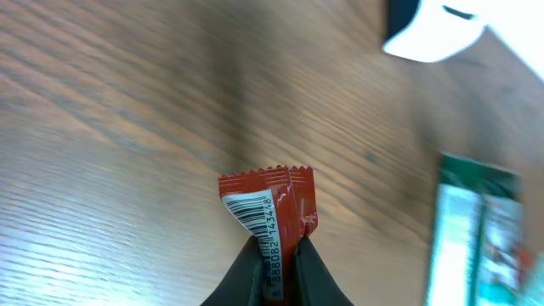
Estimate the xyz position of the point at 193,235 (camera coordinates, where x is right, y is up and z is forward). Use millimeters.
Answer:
(-65, -66, 222)

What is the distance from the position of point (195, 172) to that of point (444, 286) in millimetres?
331

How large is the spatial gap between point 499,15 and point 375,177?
0.322 metres

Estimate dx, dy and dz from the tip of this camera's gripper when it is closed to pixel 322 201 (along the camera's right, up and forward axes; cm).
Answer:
(4.9, -1.5, 18.3)

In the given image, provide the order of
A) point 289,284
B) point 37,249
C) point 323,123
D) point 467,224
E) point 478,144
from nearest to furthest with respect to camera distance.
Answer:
point 289,284 → point 37,249 → point 323,123 → point 467,224 → point 478,144

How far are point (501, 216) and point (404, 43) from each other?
262mm

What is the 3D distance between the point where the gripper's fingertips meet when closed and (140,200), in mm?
149

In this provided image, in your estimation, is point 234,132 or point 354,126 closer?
point 234,132

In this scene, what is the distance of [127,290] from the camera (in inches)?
7.89

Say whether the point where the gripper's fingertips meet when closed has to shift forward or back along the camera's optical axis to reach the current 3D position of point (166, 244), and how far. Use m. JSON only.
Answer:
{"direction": "forward", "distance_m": 0.118}

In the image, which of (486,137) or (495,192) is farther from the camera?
(486,137)

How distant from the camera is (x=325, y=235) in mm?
279

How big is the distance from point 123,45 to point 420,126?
0.332 meters

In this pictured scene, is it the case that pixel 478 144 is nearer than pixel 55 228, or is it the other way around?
pixel 55 228

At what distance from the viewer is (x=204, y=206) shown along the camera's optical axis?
0.744 feet

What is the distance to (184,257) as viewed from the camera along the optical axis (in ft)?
0.717

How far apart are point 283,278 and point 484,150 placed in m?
0.453

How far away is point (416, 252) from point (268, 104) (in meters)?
0.259

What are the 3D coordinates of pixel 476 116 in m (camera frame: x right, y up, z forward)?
(0.297, 0.055, 0.402)

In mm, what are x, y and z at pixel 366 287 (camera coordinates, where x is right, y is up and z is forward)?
(101, -147, 301)

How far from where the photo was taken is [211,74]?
232mm

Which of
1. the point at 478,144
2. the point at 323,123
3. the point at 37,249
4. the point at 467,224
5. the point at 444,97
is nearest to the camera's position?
the point at 37,249

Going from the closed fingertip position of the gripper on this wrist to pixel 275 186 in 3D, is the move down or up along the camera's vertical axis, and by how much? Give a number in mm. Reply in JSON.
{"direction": "up", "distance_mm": 24}

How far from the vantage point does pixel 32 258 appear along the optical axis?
178mm

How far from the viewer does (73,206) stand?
0.616 feet

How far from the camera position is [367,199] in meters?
0.305

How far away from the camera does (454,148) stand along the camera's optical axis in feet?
1.235
